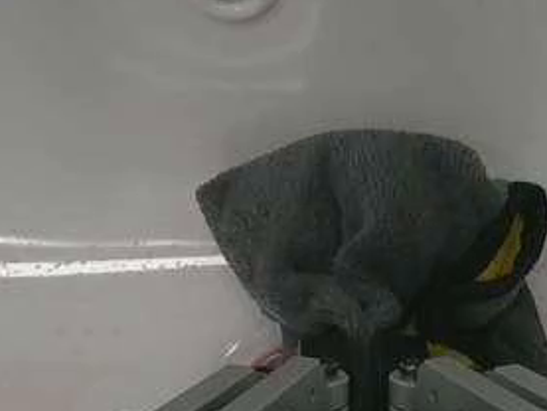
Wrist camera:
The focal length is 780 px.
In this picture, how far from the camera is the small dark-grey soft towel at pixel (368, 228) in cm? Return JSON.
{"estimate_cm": 20.4}
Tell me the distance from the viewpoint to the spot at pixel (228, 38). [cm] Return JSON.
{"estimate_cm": 22.2}
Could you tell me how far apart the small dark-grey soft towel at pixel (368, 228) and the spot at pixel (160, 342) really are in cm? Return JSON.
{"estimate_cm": 9.1}
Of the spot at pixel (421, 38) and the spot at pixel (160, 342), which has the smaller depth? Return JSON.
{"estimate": "spot at pixel (421, 38)"}
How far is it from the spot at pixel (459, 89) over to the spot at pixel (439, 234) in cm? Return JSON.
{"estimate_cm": 4.3}
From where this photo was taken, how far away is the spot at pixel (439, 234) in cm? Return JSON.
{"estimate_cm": 20.7}
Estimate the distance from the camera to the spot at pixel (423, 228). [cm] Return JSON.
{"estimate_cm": 20.5}
